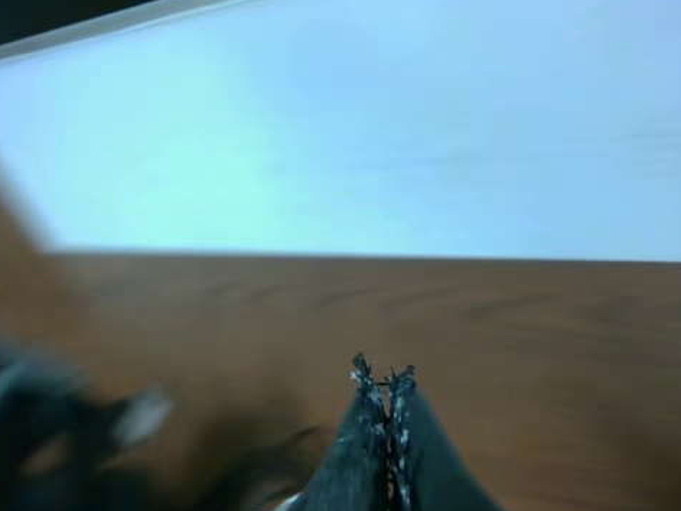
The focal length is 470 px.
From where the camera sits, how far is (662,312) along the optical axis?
0.452m

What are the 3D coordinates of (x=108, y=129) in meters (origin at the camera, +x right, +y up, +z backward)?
(-0.360, 0.197, -0.753)

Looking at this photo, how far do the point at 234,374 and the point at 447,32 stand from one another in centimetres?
44.3

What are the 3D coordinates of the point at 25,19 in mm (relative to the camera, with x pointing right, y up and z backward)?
(-503, 378, -780)

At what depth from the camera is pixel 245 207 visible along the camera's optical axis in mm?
731

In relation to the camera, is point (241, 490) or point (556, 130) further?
point (556, 130)

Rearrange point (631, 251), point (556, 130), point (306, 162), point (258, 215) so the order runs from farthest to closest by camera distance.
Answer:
point (258, 215) → point (306, 162) → point (631, 251) → point (556, 130)

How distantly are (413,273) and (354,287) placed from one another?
8.2 cm

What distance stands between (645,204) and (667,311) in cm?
11.7

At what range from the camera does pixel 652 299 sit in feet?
1.542

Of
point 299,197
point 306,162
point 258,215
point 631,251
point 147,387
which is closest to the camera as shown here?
point 631,251

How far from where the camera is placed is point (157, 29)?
23.84 inches

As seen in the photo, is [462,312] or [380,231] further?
[380,231]

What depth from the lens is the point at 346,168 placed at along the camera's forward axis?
613 millimetres

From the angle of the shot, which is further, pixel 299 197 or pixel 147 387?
pixel 299 197

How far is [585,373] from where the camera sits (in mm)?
423

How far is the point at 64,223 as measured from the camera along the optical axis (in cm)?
96.6

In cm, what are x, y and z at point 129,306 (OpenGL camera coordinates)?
(-32.7, -8.0, -75.2)

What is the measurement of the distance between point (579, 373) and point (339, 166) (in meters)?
0.373

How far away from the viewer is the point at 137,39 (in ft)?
2.062

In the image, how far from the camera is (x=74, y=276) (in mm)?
897

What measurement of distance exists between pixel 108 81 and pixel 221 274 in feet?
1.058

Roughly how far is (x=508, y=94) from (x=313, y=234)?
0.342 meters
